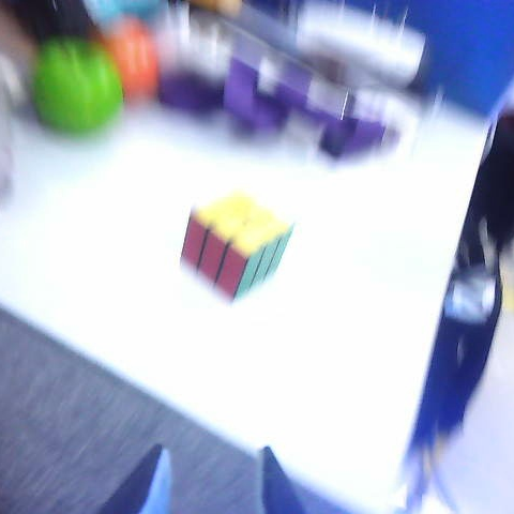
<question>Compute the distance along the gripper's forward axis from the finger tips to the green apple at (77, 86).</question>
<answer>370 millimeters</answer>
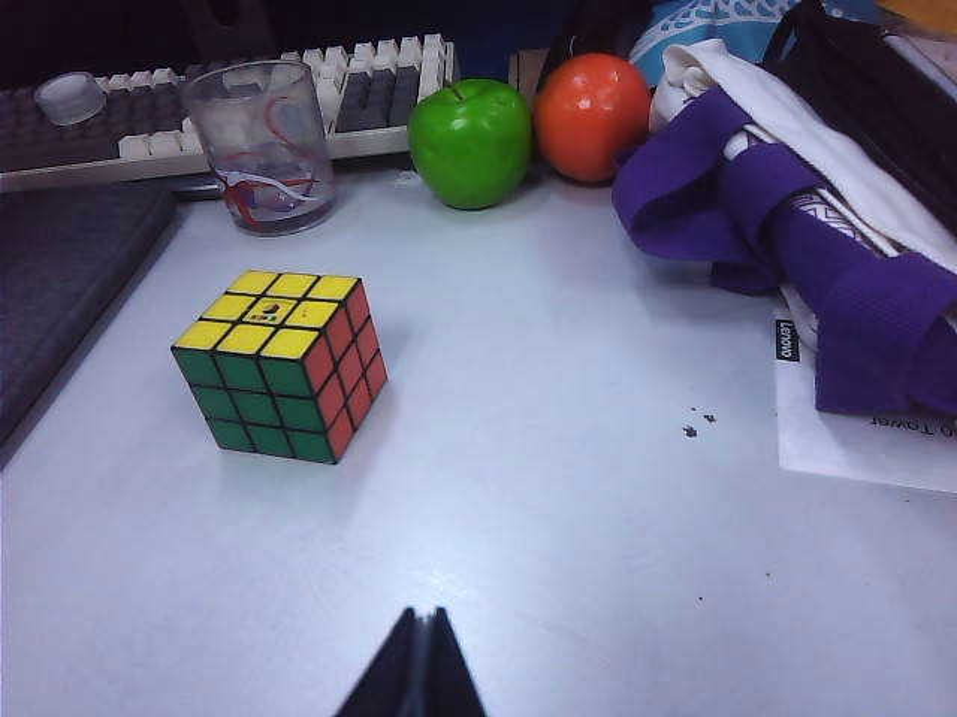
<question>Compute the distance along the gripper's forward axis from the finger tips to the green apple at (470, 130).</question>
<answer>356 millimeters</answer>
